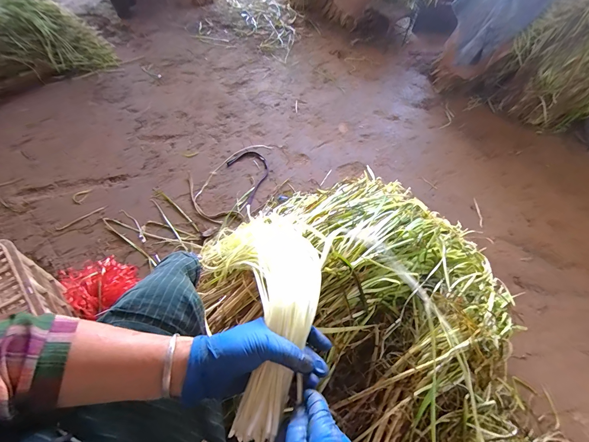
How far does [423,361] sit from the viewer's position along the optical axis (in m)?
0.462

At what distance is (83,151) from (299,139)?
859mm

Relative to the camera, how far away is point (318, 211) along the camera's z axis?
0.569 meters

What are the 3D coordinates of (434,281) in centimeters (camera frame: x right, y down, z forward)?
(27.4, 11.9, 57.7)

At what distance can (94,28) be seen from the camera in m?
1.582

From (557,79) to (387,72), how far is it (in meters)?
0.805

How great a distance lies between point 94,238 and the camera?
0.904 m

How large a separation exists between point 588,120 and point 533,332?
123.6 centimetres

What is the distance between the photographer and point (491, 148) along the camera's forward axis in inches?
54.40

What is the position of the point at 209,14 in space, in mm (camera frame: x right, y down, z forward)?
(-570, -1381, 1971)

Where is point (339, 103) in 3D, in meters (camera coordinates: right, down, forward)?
(0.229, -0.598, 1.491)

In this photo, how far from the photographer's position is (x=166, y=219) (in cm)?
97.9

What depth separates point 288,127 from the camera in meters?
1.337

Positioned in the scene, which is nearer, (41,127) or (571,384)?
(571,384)

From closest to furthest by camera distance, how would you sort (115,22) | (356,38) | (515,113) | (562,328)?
(562,328), (515,113), (115,22), (356,38)

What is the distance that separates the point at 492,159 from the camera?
52.27 inches

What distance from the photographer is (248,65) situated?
166.4 cm

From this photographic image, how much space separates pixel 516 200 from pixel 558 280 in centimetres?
35.4

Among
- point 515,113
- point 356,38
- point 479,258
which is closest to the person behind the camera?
point 479,258

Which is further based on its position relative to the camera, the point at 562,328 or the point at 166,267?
the point at 562,328

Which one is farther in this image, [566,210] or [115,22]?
[115,22]

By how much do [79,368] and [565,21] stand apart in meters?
1.952

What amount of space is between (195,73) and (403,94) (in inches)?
43.99
